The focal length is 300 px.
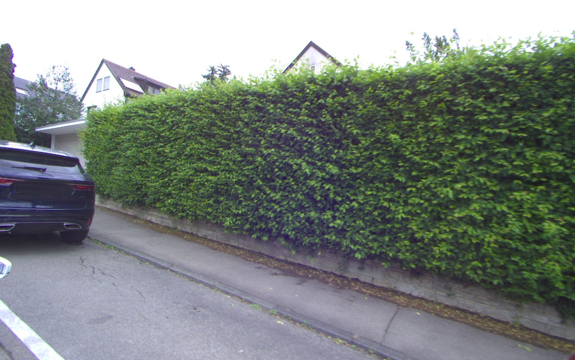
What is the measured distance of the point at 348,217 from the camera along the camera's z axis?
463 centimetres

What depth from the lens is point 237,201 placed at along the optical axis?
5803 millimetres

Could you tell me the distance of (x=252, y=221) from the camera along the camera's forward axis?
569 cm

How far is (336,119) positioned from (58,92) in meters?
24.0

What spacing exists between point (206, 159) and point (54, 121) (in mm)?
19641

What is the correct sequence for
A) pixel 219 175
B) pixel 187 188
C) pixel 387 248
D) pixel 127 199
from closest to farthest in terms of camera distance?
pixel 387 248 → pixel 219 175 → pixel 187 188 → pixel 127 199

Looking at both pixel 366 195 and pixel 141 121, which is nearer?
pixel 366 195

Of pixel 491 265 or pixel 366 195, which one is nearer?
pixel 491 265

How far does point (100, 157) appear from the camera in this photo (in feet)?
28.2

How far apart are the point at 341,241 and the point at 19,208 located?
4.73 m

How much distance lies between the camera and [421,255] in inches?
162

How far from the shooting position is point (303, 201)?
494cm

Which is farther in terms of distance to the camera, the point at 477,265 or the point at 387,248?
the point at 387,248

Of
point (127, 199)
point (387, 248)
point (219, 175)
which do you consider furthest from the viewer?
point (127, 199)

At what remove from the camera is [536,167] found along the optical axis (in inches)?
136

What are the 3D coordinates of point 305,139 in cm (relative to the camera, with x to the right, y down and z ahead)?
(27, -75, 476)

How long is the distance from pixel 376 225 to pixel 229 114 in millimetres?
3366

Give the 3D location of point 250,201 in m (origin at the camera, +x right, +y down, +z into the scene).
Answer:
(-0.73, 0.24, 5.65)

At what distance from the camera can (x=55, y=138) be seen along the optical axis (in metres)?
20.0

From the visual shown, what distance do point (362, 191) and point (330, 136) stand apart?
103 centimetres

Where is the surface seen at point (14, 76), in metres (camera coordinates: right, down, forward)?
(-16.80, -6.56, 18.07)

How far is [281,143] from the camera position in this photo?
519cm

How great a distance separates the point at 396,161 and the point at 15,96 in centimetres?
2393
